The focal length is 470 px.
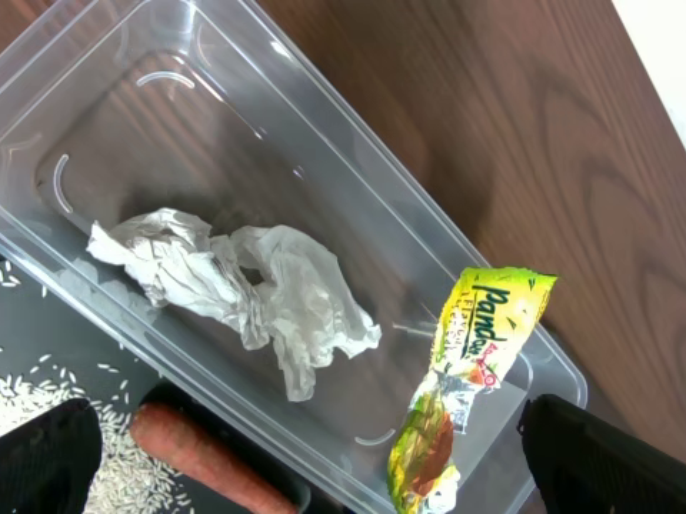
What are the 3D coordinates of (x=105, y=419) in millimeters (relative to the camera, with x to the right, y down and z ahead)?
(-136, 93, 255)

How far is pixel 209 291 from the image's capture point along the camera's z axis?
238 millimetres

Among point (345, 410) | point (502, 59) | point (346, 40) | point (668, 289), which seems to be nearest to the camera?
point (346, 40)

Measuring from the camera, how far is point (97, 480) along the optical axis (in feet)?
0.85

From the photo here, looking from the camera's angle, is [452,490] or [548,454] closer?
[548,454]

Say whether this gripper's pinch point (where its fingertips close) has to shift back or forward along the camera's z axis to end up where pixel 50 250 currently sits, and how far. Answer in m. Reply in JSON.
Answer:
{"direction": "forward", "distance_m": 0.078}

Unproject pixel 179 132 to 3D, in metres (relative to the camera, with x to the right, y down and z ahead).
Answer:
(-0.095, -0.072, 0.261)

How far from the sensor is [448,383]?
0.24 m

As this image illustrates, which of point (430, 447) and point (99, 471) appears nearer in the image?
point (430, 447)

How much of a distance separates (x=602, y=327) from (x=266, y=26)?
382mm

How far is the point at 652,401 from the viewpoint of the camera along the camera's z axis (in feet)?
1.51

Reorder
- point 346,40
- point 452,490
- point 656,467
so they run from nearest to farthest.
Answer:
point 656,467 < point 452,490 < point 346,40

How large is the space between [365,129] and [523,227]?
21.6cm

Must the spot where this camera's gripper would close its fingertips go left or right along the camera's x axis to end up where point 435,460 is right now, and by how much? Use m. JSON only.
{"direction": "right", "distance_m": 0.053}

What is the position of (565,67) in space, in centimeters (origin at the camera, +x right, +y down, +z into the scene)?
(17.3, -14.8, 37.5)

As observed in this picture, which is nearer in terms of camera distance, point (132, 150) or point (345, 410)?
point (132, 150)

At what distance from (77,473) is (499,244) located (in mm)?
333

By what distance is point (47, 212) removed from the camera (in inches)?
9.28

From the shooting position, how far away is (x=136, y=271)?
0.23 m

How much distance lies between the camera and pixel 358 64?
30.5 centimetres

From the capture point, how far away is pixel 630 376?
17.46 inches

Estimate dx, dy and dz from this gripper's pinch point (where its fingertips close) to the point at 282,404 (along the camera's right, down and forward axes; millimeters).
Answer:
(-32, 63, 207)

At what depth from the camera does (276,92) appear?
21.9cm

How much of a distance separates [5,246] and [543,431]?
171mm

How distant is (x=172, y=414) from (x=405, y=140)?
0.752 ft

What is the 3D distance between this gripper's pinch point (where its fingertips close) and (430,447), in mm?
160

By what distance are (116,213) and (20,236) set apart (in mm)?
93
